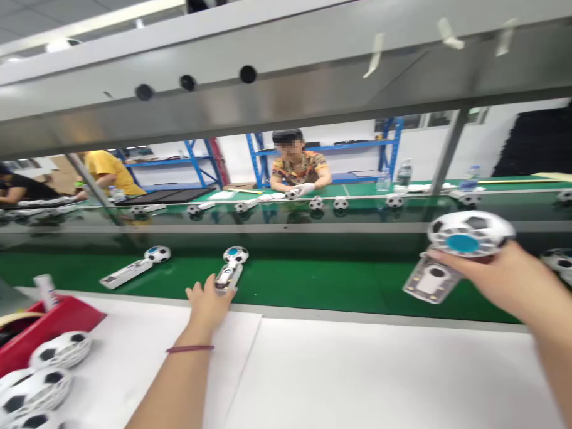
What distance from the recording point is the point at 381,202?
47.87 inches

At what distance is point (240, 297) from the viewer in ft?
1.398

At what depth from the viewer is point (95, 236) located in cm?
141.0

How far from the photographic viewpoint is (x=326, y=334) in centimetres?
30.9

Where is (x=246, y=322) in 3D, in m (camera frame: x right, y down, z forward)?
(-0.072, 0.258, 0.345)

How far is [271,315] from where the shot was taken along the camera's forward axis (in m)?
0.360

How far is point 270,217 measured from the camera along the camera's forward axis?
13.025ft

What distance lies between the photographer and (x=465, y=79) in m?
0.752

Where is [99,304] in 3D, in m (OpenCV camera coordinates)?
(-0.414, 0.265, 0.422)

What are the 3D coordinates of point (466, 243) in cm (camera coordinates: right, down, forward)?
(18.4, 4.0, 20.2)

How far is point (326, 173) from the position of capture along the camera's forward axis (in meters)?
1.242

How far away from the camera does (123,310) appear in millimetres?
399
